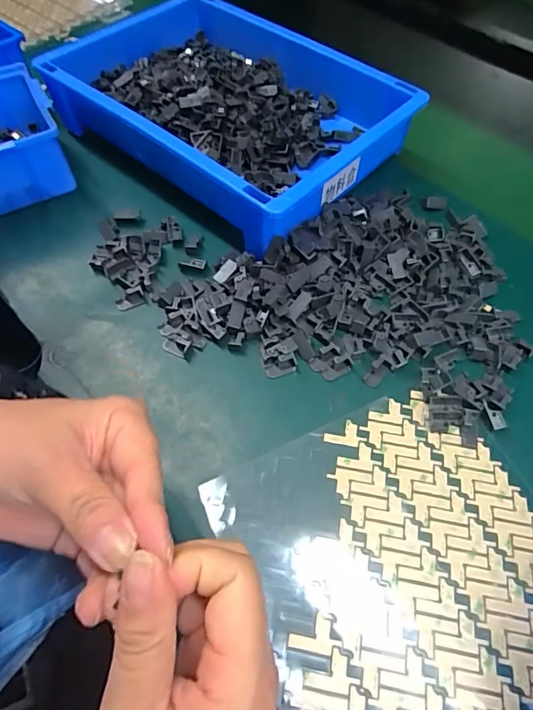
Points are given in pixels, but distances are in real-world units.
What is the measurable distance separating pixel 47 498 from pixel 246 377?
16.3cm

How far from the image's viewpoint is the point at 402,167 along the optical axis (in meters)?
0.431

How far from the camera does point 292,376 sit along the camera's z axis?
33.4 centimetres

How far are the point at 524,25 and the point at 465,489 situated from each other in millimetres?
707

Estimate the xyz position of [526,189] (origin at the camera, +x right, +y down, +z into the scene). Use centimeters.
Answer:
(25.1, -16.1, 41.8)

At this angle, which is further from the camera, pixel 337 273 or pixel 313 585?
pixel 337 273

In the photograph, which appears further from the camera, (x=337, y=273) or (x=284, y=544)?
(x=337, y=273)

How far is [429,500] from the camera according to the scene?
29.0 cm

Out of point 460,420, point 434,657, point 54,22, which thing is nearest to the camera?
point 434,657

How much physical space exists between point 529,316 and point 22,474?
344 millimetres

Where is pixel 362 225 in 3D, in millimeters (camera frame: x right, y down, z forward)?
(81, -111, 374)

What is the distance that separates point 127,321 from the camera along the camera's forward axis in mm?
358

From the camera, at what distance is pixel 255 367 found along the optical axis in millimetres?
337

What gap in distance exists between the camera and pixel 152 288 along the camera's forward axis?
36.3cm

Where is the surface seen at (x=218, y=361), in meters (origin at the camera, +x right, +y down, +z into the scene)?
(-0.032, 0.001, 0.341)

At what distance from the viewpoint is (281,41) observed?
42.9 cm

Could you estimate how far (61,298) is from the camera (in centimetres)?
36.7

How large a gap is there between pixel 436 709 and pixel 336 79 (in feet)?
1.551

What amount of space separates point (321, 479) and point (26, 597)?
20.0cm

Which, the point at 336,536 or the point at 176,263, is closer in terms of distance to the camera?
the point at 336,536

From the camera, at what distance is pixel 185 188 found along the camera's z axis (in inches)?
15.46

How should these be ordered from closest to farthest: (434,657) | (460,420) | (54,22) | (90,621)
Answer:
(90,621) → (434,657) → (460,420) → (54,22)

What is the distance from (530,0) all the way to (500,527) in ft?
2.550
